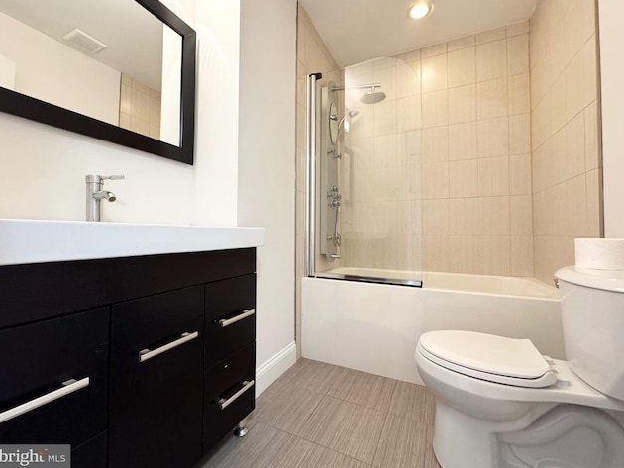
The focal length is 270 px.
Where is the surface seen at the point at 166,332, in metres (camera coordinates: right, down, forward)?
(-0.42, 0.29, 0.77)

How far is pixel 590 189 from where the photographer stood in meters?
1.26

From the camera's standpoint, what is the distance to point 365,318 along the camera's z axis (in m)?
1.70

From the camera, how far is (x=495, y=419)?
90cm

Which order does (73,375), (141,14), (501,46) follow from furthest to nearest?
(501,46)
(141,14)
(73,375)

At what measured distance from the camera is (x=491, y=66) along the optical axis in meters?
2.12

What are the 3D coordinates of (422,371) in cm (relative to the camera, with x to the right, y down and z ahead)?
(43, 53, 104)

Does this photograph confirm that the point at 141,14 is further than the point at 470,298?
No

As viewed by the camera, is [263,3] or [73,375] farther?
[263,3]

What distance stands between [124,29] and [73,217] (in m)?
0.82

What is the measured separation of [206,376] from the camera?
90 cm

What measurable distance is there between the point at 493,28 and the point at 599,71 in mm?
1297

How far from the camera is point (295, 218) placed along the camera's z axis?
5.90 ft

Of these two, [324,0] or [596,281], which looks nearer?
[596,281]

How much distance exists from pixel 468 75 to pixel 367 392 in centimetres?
251

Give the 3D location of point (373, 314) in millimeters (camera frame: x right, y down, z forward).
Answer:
(390, 507, 1682)

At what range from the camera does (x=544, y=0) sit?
1740 millimetres

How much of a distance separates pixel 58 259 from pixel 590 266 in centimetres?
151

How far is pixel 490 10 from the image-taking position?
191cm

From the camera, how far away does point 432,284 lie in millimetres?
2226

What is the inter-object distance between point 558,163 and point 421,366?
1.51 metres

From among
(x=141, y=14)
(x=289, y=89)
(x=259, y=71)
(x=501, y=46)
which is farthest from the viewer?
(x=501, y=46)

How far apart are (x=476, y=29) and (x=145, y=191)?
8.73ft
